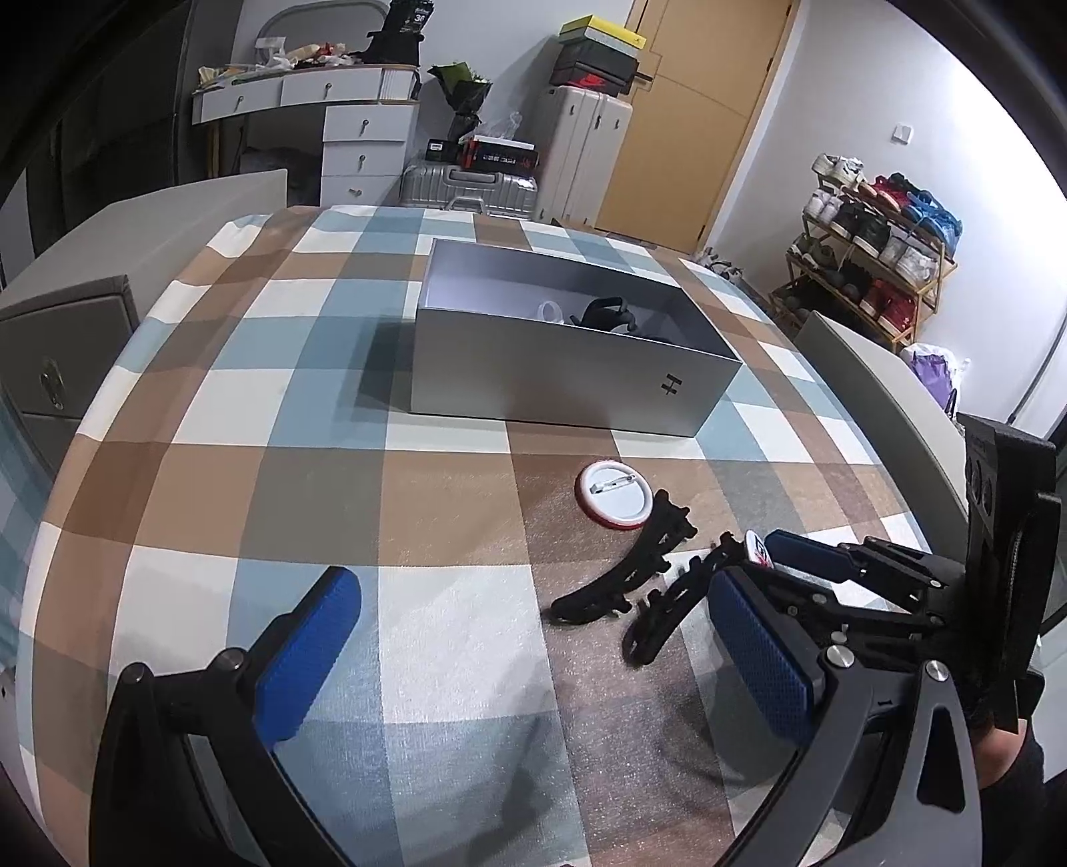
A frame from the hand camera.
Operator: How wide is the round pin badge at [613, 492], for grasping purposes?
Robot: 4.2 cm.
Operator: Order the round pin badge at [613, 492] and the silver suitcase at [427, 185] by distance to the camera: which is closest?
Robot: The round pin badge.
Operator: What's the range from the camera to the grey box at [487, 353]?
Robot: 19.1 cm.
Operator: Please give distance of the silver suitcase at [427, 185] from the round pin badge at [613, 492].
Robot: 137.5 cm.
